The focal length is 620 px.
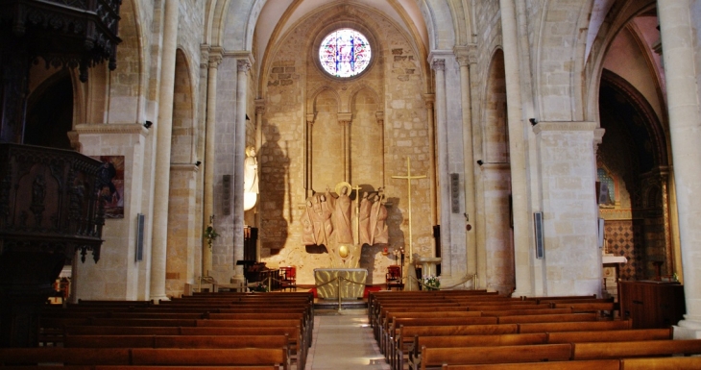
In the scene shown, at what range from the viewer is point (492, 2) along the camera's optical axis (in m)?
15.4

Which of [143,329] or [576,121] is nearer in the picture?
[143,329]

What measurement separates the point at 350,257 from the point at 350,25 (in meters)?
9.92

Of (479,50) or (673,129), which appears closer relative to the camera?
(673,129)

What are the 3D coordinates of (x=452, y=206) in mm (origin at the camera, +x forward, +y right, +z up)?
(18141, 2983, -616)

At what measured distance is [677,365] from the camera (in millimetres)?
4305

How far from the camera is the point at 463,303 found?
950 centimetres

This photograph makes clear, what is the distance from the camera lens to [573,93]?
476 inches

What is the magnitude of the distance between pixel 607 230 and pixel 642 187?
1798 mm

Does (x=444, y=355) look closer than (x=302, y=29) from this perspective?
Yes

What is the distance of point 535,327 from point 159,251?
8.19m

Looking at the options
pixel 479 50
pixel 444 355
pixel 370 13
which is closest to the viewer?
pixel 444 355

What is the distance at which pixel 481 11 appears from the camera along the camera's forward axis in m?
16.7

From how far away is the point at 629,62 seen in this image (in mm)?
18844

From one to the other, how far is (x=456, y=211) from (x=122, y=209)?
10.0 metres

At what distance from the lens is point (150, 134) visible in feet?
38.9

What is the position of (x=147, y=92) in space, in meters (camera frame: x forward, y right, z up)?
(11.91, -3.89, 1.76)

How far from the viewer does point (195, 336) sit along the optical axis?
5.53m

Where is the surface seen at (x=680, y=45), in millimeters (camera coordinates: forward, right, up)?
(7289, 3866, 1632)

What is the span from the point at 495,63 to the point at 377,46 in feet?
35.6

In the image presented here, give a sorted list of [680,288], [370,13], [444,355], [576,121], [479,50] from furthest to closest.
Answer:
[370,13] → [479,50] → [576,121] → [680,288] → [444,355]

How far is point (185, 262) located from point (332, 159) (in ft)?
37.8

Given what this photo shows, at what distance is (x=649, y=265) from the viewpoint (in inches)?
775
